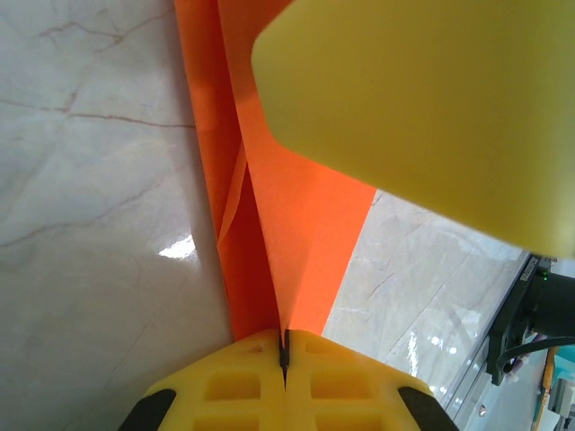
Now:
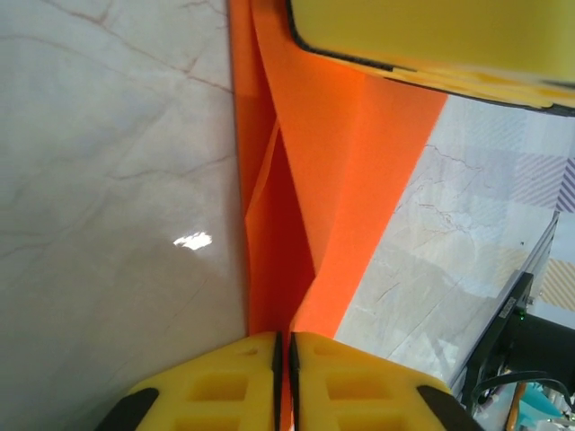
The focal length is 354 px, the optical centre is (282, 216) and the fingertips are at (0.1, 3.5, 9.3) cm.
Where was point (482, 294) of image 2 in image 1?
[500, 256]
